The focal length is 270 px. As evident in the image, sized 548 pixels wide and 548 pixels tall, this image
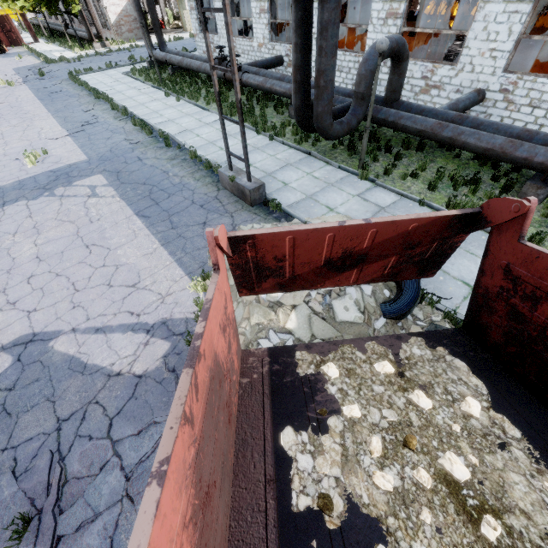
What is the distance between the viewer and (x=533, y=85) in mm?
9555

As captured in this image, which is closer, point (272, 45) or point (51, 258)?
point (51, 258)

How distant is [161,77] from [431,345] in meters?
22.3

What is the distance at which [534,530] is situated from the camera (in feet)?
6.01

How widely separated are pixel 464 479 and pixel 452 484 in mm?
100

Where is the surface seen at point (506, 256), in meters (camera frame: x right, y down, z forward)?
(2.43, -0.18, 2.86)

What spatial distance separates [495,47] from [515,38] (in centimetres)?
56

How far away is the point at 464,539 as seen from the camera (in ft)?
5.97

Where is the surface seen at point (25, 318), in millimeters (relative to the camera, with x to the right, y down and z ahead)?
(-5433, 982, 5984)

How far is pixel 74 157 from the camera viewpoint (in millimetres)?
11555

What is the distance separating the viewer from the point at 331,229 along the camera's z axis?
3.09m

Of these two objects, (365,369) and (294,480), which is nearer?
(294,480)

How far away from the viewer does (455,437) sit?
7.88 feet

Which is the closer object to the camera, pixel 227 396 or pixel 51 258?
pixel 227 396

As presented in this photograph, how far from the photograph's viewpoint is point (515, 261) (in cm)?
276

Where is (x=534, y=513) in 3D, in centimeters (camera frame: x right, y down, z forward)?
(182, 167, 191)

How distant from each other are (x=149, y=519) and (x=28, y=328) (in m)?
6.80

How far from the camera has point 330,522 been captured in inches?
77.0

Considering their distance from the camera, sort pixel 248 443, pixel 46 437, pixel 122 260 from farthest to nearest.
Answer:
pixel 122 260
pixel 46 437
pixel 248 443

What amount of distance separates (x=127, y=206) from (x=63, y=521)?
7.71 metres

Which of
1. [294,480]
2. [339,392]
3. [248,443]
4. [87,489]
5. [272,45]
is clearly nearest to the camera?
[294,480]

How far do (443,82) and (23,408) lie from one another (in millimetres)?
16804

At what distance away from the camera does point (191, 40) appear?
31.8 m
